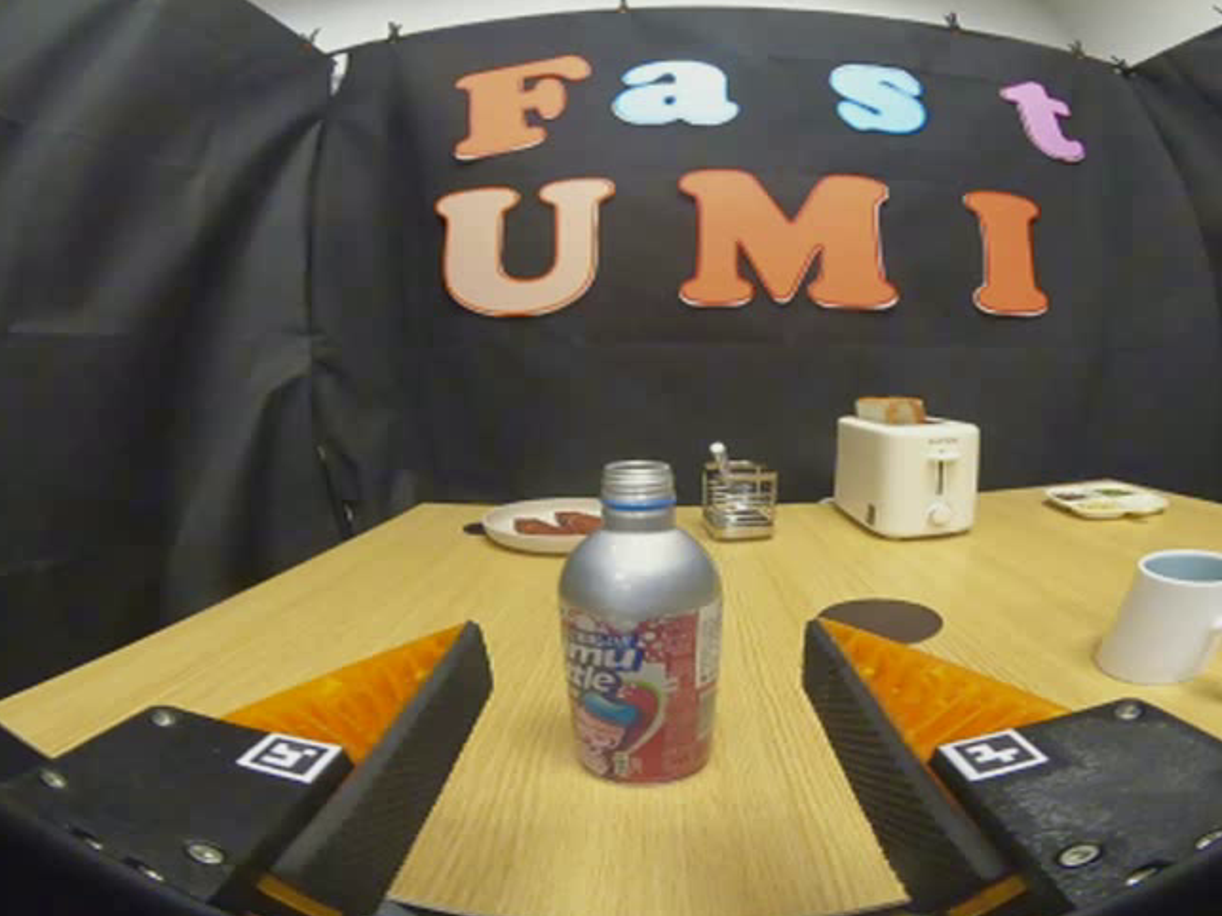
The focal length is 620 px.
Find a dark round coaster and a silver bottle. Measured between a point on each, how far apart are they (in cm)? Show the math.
Dark round coaster: pixel (882, 618), depth: about 43.3 cm
Silver bottle: pixel (639, 624), depth: about 22.3 cm
Offset in the image plane: about 21.2 cm
Depth offset = 43.3 - 22.3 = 21.0 cm
Total distance = sqrt(offset in the image plane^2 + depth offset^2) = sqrt(21.2^2 + 21.0^2) = 29.8 cm
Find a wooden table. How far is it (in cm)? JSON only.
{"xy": [542, 848], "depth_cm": 18.8}
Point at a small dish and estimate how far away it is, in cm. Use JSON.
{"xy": [1105, 498], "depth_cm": 65.6}
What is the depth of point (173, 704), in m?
0.259
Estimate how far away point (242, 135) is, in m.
0.793
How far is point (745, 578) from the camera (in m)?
0.549
